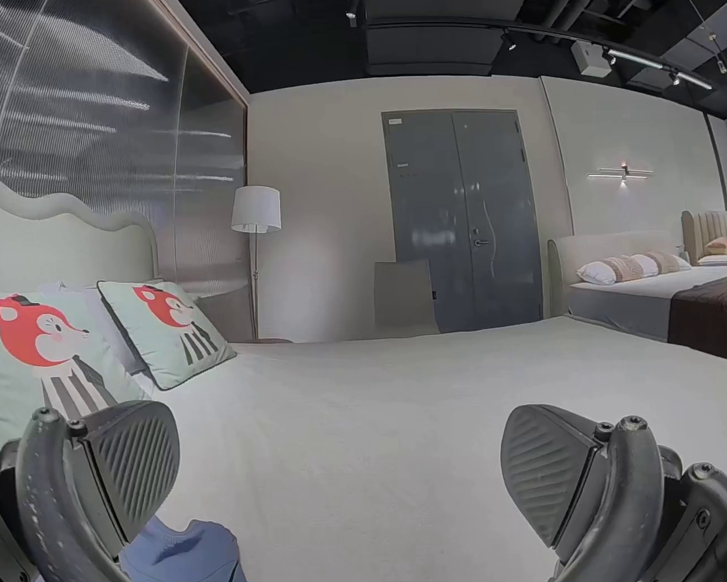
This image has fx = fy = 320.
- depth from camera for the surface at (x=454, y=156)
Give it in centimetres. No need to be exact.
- 282 cm
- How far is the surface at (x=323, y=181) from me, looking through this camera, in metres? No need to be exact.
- 2.84 m
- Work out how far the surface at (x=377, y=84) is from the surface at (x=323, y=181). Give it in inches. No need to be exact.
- 47 in
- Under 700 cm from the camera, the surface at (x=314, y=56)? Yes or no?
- yes
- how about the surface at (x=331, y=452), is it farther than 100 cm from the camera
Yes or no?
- no
